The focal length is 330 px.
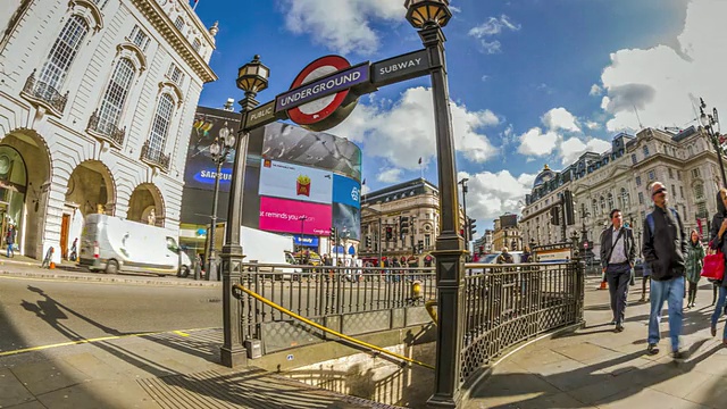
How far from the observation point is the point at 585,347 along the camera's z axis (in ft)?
13.6

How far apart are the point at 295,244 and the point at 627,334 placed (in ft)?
129

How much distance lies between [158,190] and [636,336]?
83.0ft

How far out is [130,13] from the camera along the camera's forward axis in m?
19.9

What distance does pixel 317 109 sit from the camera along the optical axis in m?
3.91

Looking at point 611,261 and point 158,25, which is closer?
point 611,261

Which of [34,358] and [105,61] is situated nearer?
[34,358]

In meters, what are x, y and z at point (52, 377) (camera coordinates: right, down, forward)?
(-2.80, 1.56, 3.01)

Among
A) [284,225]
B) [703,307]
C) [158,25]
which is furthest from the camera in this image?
[284,225]

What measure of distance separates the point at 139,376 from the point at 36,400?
79 centimetres

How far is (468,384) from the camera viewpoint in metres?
3.00

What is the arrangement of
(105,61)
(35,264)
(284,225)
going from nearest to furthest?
(35,264) → (105,61) → (284,225)

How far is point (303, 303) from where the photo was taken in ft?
27.5

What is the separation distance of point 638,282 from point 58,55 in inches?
1224

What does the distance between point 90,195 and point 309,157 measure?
2575 cm

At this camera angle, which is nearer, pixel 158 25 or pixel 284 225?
pixel 158 25

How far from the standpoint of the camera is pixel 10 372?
3.05 m

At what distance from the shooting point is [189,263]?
19203 millimetres

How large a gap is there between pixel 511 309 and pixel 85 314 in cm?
722

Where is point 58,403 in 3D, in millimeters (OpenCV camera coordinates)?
(-2317, 1515, 2537)

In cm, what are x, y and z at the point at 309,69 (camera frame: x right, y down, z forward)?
(-68, -169, 419)

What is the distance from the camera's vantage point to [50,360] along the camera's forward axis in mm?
3436

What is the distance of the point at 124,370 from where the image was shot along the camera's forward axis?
3.39 metres
